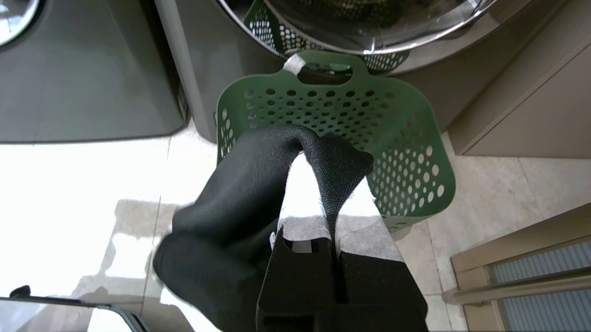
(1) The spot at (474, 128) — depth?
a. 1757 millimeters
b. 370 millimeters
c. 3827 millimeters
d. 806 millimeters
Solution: d.
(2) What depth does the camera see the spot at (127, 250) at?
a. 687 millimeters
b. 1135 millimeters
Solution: a.
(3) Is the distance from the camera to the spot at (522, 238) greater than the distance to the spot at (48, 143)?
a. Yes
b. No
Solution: b.
